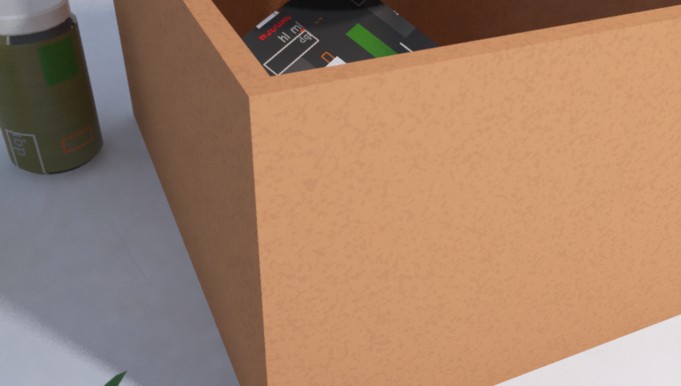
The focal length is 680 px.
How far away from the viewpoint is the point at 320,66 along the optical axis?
476 millimetres

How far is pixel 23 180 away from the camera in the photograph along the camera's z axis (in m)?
0.560

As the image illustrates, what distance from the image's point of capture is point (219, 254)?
1.182 feet

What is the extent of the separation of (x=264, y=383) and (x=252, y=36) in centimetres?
24.9

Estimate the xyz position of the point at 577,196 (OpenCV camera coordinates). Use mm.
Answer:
(116, 2, 334)

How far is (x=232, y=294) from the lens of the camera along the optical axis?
1.152 ft

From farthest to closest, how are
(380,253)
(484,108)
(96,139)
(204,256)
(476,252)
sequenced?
(96,139) → (204,256) → (476,252) → (380,253) → (484,108)

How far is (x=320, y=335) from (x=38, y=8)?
345 mm

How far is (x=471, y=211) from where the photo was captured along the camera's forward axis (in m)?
0.307

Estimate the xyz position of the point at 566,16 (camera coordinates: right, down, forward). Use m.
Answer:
(0.164, -0.128, 0.493)

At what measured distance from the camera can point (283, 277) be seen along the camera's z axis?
28.1 cm

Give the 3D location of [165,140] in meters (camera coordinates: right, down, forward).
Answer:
(-0.119, -0.036, 0.464)

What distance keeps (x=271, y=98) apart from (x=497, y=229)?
0.142 meters

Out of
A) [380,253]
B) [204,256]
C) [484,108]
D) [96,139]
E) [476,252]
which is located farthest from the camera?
[96,139]

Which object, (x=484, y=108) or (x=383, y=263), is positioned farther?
(x=383, y=263)

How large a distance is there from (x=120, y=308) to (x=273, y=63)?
192 mm

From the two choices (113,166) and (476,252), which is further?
(113,166)

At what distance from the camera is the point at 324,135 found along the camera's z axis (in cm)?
24.9

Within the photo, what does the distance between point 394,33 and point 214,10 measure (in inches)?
9.85

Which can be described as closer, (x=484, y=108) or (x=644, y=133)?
(x=484, y=108)

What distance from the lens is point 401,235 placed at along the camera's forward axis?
297 millimetres

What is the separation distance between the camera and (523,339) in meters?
0.389

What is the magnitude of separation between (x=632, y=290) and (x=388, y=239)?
196 millimetres
